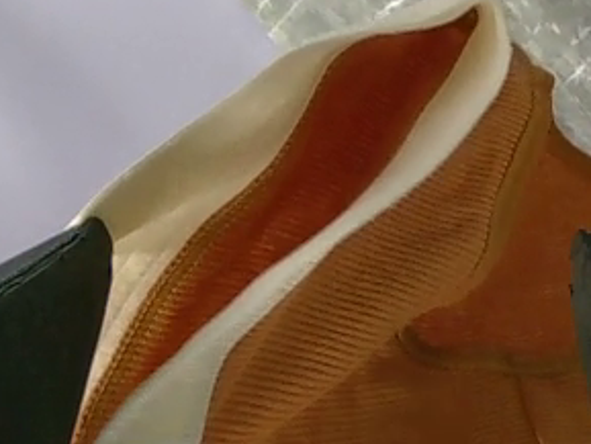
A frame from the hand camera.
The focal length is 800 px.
the point at <299, 37> depth (from camera):
51.5 cm
point-to-point distance the point at <58, 84>–the point at <60, 215>:
9.1 cm
distance from camera to the point at <58, 84>:
53.6 cm
more distant of the point at <356, 7> / the point at <60, 215>:
the point at <60, 215>
Euclidean the point at <299, 37>–the point at <260, 11>:
4.4 cm
Euclidean the point at <91, 156>–the point at <203, 19>:
12.4 cm
measured depth of the point at <91, 156>:
52.3 cm
